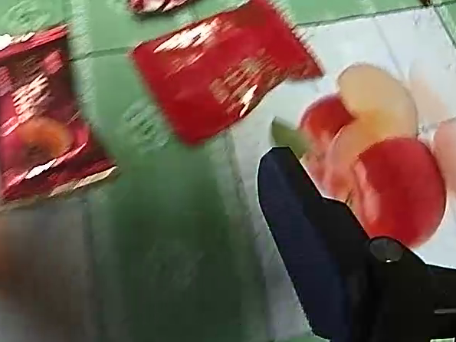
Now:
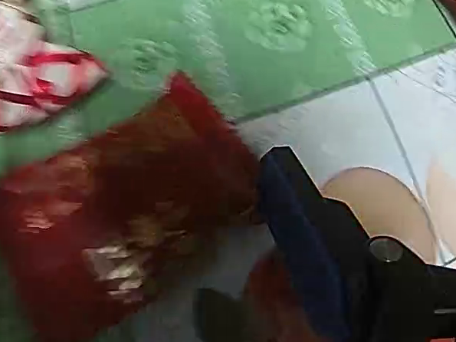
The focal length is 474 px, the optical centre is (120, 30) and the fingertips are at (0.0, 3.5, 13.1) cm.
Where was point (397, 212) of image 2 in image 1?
[390, 94]
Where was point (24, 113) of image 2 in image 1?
[159, 5]
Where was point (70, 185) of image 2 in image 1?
[195, 44]
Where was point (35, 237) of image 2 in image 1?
[173, 74]
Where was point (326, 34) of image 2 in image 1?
out of view
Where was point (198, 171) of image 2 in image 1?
[272, 48]
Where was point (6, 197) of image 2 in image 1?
[150, 53]
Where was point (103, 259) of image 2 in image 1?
[219, 88]
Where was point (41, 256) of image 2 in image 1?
[178, 85]
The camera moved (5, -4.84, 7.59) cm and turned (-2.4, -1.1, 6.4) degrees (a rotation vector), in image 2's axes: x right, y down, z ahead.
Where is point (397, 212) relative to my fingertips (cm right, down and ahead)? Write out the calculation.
Same point in image 1: (390, 94)
Lens distortion: too large to triangulate
Depth by eye ≈ 11.7 cm
Right of the camera ≈ 8.3 cm
Down from the camera ≈ 5.5 cm
Offset = (right, down, depth) − fingertips = (8.3, 5.5, 11.7) − (0.0, 3.5, 13.1) = (8.3, 2.0, -1.4) cm
Would closing now pinch that exact spot? no
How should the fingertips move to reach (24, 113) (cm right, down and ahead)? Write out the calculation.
Same point in image 1: (159, 5)
Lens distortion: small
Without the rotation = (159, 5) rotated by (2.4, 1.1, -6.4) degrees = (164, -20)
Disparity in x = 164 − 24 = 140 px
Pixels from centre = 164 − 120 = 44 px
Depth = (focal length × move right − pixels from centre × move ahead) ÷ disparity = (474 × 5 − 44 × 7.59) ÷ 140 = (2370 − 333.96) ÷ 140 = 2036.04 ÷ 140 = 14.5 cm
Right of the camera = (x − centre x) × depth ÷ focal length = (24 − 120) × 14.5 ÷ 474 = -2.9 cm
Down from the camera = (y − centre y) × depth ÷ focal length = (113 − 30) × 14.5 ÷ 474 = 2.5 cm
Offset = (right, down, depth) − fingertips = (-2.9, 2.5, 14.5) − (0.0, 3.5, 13.1) = (-2.9, -1.0, 1.4) cm
Would closing now pinch that exact spot? no
